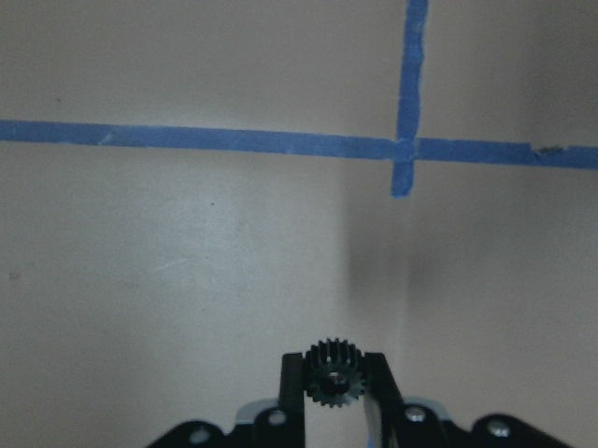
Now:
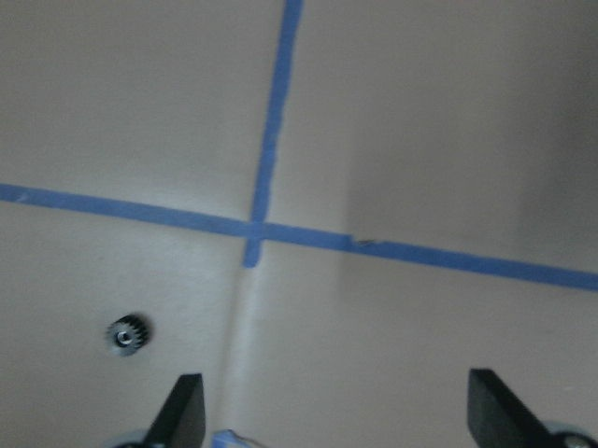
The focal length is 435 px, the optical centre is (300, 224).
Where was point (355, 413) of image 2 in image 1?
[540, 368]
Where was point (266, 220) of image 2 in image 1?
[417, 136]
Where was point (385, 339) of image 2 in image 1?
[577, 272]
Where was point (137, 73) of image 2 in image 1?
out of view
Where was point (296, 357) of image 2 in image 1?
[463, 305]
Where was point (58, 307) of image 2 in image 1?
[161, 271]
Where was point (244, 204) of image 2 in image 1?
[388, 117]
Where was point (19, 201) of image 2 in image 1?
[102, 142]
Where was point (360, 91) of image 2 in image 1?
out of view
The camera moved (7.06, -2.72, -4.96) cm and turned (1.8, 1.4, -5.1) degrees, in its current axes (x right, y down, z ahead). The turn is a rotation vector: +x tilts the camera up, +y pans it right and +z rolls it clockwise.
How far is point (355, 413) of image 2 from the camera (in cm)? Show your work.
Match in image 1: (540, 368)
Lens distortion: small
Corrected for the turn = (540, 368) rotated by (-1.8, -1.4, 5.1) degrees = (515, 402)
Parallax in x = 515 − 355 = 160 px
Pixels from centre = 515 − 300 = 215 px
Depth = (focal length × move right − pixels from centre × move ahead) / parallax = (435 × 7.06 − 215 × (-4.96)) / 160 = (3071.1 − (-1066.4)) / 160 = 4137.5 / 160 = 25.9 cm
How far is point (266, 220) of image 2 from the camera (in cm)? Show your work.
Match in image 1: (417, 136)
Lens distortion: small
Corrected for the turn = (417, 136) rotated by (-1.8, -1.4, 5.1) degrees = (412, 161)
Parallax in x = 412 − 266 = 146 px
Pixels from centre = 412 − 300 = 112 px
Depth = (focal length × move right − pixels from centre × move ahead) / parallax = (435 × 7.06 − 112 × (-4.96)) / 146 = (3071.1 − (-555.52)) / 146 = 3626.62 / 146 = 24.8 cm
